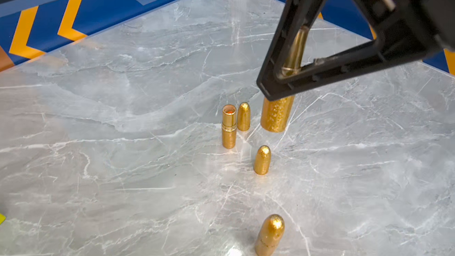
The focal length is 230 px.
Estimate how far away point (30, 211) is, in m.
0.251
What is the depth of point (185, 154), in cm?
30.2
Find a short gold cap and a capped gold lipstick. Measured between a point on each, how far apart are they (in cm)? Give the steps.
Short gold cap: pixel (262, 159), depth ≈ 27.3 cm
Capped gold lipstick: pixel (269, 236), depth ≈ 18.9 cm
Gap across the image ≈ 5.6 cm
Depth gap = 27.3 - 18.9 = 8.4 cm
Total distance = sqrt(gap across the image^2 + depth gap^2) = sqrt(5.6^2 + 8.4^2) = 10.1 cm
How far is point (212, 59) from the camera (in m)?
0.422
